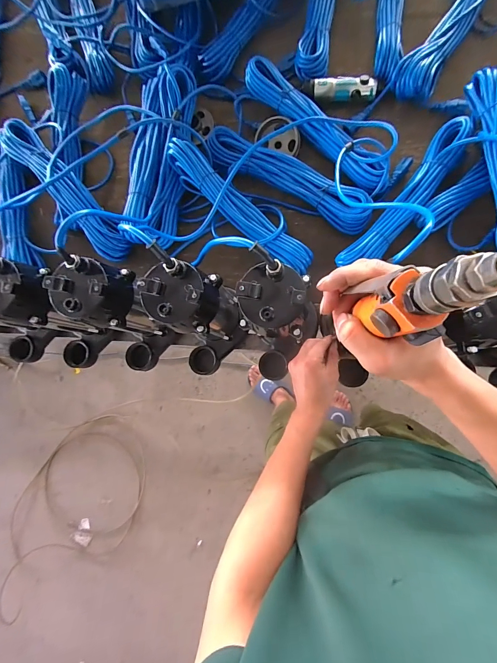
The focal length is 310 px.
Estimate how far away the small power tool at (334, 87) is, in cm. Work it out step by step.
Opposite edges: (300, 89), (377, 88)
Physical size across the view ≈ 15.4 cm
Size in pixels = sqrt((377 - 300)^2 + (89 - 88)^2) = 77 px
Distance = focal length * physical size / size in pixels = 310 * 15.4 / 77 = 62.0 cm
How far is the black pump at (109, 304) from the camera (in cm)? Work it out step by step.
Opposite edges: (64, 252), (151, 369)
Physical size across the view ≈ 24.0 cm
Size in pixels = sqrt((151 - 64)^2 + (369 - 252)^2) = 146 px
Distance = focal length * physical size / size in pixels = 310 * 24.0 / 146 = 51.0 cm
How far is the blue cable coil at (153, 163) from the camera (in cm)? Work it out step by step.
Opposite edges: (173, 63), (150, 227)
Physical size across the view ≈ 32.6 cm
Size in pixels = sqrt((173 - 150)^2 + (227 - 63)^2) = 166 px
Distance = focal length * physical size / size in pixels = 310 * 32.6 / 166 = 60.9 cm
